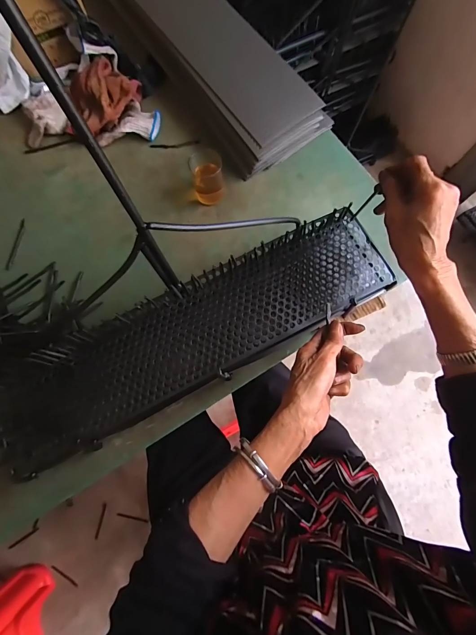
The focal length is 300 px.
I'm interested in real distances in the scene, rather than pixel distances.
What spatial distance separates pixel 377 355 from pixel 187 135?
95.3cm

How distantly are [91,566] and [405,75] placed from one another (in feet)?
6.987

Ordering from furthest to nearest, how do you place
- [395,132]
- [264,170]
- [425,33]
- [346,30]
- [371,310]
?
[395,132], [425,33], [346,30], [264,170], [371,310]

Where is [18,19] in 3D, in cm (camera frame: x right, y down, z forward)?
(-11.1, -15.1, 15.0)

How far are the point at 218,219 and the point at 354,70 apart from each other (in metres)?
0.872

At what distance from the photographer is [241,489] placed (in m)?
0.301

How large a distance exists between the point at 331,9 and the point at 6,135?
2.885 ft

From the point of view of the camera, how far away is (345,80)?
1.013 metres

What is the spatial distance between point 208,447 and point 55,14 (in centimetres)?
84.7

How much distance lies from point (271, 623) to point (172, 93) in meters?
0.828

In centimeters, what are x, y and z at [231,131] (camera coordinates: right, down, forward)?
(-1.3, -35.1, 55.8)

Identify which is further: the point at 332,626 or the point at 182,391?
the point at 182,391

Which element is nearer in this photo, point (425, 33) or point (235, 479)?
point (235, 479)

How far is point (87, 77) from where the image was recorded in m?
0.552

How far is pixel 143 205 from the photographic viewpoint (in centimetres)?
55.4

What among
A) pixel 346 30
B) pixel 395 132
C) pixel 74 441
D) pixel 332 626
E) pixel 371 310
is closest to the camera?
pixel 332 626

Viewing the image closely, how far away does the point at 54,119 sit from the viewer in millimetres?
591

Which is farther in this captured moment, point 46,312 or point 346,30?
point 346,30

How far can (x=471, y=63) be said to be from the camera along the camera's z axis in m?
1.001

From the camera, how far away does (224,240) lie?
1.791 feet

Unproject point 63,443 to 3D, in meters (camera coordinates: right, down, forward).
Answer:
(-0.234, 0.169, 0.399)

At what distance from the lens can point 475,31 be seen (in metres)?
0.950

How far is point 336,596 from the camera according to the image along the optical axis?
0.234 metres
